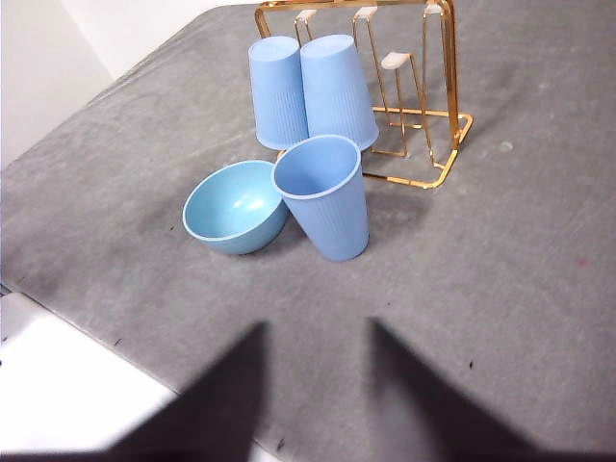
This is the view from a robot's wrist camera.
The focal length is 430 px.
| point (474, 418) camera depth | 0.07 m |
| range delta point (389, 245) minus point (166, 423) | 0.37 m |
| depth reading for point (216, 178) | 0.51 m |
